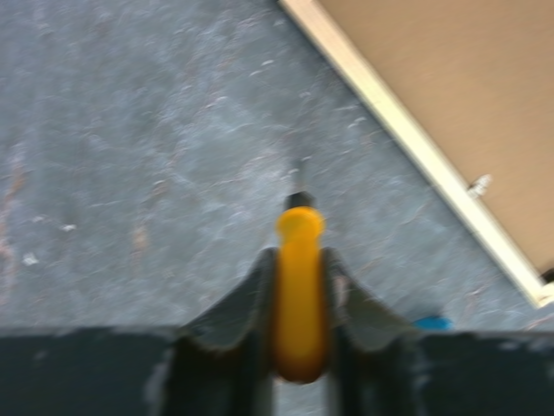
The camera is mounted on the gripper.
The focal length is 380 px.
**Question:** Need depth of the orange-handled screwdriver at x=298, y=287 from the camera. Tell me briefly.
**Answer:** Somewhere near 4.5 inches.

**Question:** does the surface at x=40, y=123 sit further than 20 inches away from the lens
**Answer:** No

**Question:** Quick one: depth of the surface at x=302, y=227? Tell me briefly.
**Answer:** 5.8 inches or so.

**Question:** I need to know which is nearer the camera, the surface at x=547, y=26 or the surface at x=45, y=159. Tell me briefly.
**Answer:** Should be the surface at x=547, y=26.

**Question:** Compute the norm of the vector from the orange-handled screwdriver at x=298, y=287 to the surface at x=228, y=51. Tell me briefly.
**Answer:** Best guess: 7.7 inches.

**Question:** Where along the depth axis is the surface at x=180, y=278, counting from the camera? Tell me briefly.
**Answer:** Roughly 12.5 inches from the viewpoint.

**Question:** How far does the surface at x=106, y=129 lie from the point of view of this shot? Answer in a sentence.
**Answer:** It's 11.0 inches away.

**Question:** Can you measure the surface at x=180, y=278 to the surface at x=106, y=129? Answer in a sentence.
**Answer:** It comes to 5.1 inches.

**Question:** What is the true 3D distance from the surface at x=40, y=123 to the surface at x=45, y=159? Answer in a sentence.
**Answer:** I get 1.1 inches.

